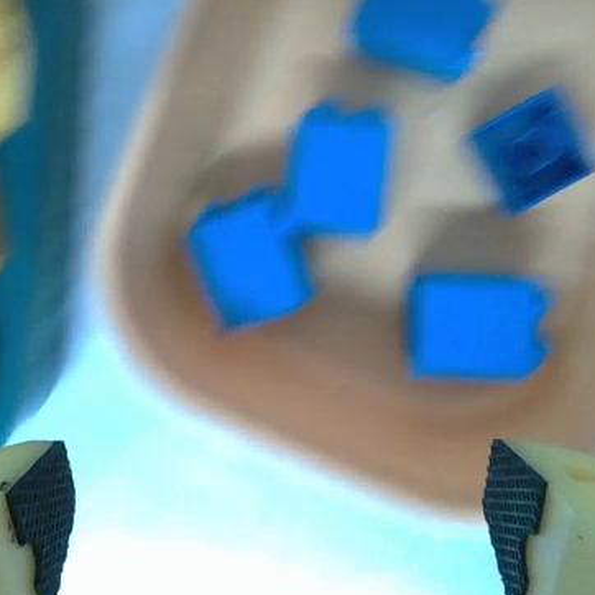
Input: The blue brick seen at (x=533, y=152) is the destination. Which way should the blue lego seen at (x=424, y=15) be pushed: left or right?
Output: Right
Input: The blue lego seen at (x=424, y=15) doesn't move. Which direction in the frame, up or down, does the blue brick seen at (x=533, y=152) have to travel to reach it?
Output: Up
